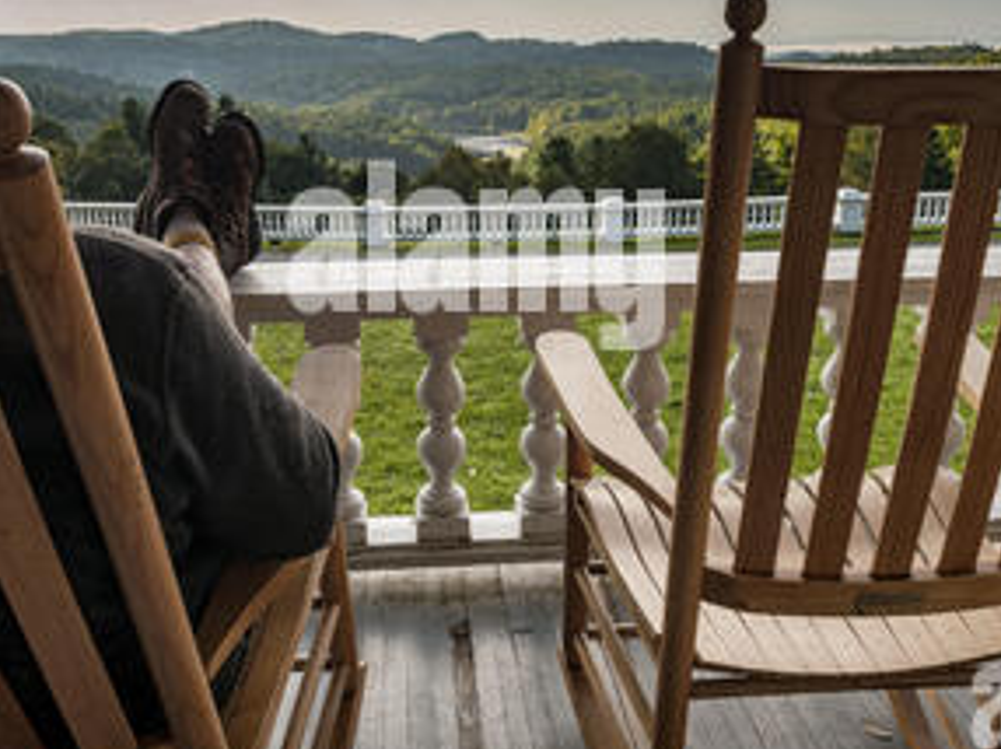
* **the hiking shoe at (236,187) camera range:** 179 cm.
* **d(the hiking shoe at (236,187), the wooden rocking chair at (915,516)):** 115 cm.
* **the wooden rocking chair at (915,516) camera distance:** 116 cm.
